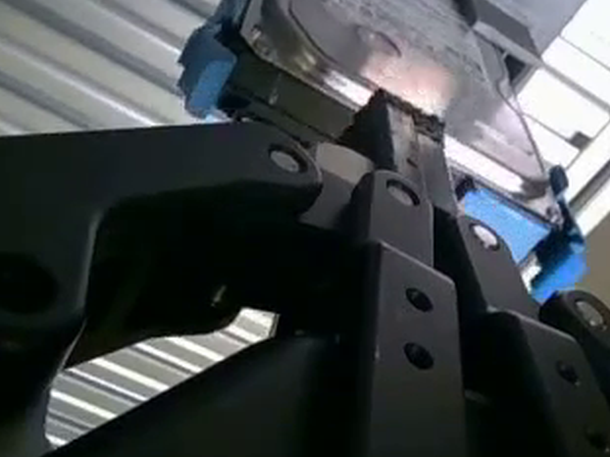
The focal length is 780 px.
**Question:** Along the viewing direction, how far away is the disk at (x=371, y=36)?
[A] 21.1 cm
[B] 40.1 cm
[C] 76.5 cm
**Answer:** A

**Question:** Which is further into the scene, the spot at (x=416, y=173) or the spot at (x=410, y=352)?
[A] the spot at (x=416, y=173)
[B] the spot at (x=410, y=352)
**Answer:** A

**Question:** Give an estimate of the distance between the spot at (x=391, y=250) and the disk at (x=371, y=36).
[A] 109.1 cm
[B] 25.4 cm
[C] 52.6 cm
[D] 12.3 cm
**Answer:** D

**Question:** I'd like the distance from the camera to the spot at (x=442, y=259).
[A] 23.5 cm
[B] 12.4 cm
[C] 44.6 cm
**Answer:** B

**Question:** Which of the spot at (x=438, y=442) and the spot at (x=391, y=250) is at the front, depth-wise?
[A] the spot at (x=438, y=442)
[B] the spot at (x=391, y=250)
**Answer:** A

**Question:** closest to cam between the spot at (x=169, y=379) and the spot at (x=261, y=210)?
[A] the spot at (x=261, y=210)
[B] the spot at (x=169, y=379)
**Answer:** A

